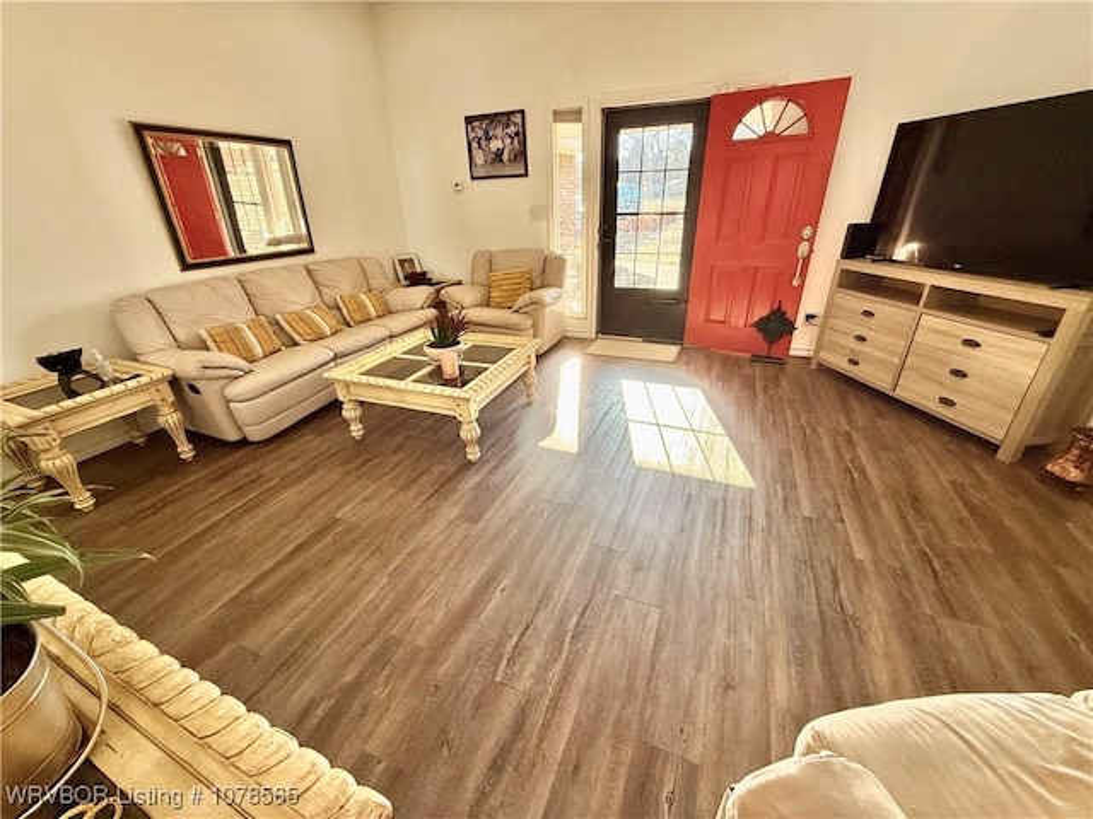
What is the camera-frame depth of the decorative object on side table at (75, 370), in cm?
208.4
